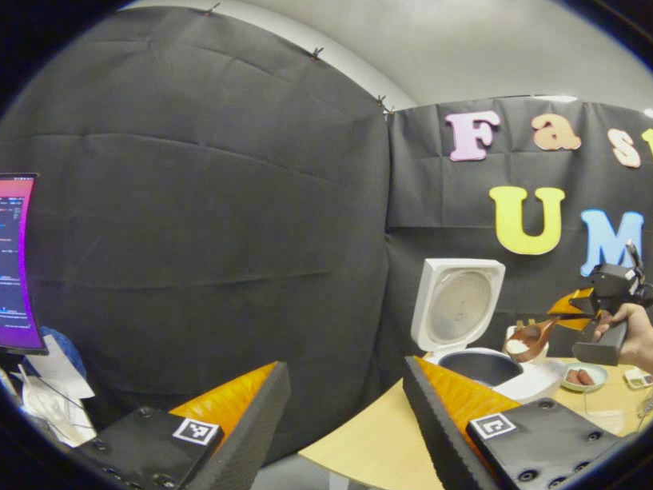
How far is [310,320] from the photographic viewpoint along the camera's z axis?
3.100 feet

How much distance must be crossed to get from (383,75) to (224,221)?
3.23 meters

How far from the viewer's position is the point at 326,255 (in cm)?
101.7

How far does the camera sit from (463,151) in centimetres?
111.7

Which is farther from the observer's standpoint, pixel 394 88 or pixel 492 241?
pixel 394 88

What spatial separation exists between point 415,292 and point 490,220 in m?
0.53

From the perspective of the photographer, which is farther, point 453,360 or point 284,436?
point 284,436

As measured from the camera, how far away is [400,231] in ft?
4.19

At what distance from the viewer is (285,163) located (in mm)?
850

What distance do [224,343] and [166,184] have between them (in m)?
0.54

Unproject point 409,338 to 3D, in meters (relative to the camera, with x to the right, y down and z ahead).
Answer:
(0.403, 0.519, 1.125)

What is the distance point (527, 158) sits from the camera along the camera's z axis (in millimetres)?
864

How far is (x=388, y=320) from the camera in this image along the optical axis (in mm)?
1219

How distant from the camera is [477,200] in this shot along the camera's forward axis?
40.84 inches

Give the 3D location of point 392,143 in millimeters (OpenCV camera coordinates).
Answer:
(398, -710, 1416)

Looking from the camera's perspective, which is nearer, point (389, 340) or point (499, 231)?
point (499, 231)

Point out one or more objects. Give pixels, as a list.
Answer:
- wooden spoon [529,337]
- table [370,448]

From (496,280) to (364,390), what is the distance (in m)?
1.06
